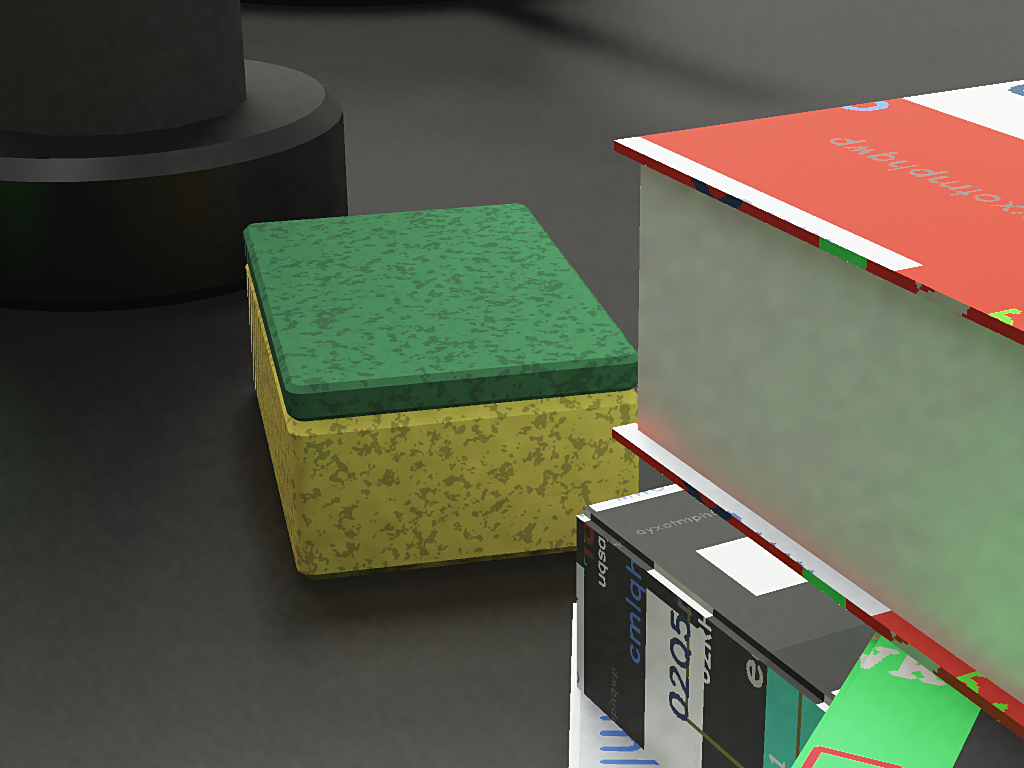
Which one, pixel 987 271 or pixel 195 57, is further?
pixel 195 57

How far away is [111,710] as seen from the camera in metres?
0.266

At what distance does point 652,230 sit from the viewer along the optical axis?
175mm

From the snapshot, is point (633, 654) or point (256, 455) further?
point (256, 455)

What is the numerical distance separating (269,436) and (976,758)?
0.220m

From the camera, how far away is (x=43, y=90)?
420mm

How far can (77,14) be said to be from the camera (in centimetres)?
41.3

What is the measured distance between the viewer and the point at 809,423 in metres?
0.157

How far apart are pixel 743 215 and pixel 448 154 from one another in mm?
380

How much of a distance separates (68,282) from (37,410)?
53 mm

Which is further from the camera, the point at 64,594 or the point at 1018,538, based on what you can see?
the point at 64,594

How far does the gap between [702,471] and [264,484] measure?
0.171m

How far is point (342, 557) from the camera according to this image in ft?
0.979

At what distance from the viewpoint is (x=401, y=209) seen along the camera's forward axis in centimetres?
48.6

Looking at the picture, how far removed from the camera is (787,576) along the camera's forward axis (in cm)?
22.5

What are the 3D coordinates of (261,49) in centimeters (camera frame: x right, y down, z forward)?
(-8.8, -11.8, 66.6)

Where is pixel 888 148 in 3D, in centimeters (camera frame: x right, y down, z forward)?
(3.4, -2.1, 17.1)
